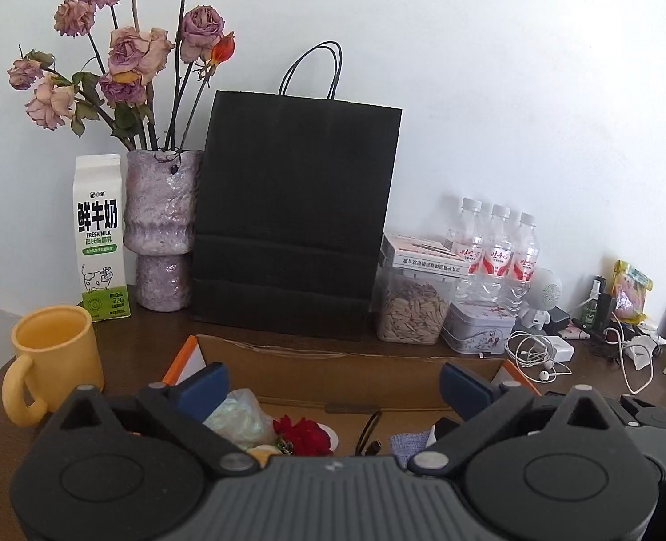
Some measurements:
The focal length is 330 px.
Prompt: The spot at (271,246) is how far from the camera? Measure in centimetres.
Response: 43.3 cm

Prompt: The spot at (408,25) is how far from the camera? Measure in centimetres.
Response: 44.2 cm

Prompt: The spot at (527,213) is how far from the camera? Measure in centimetres.
Response: 51.7 cm

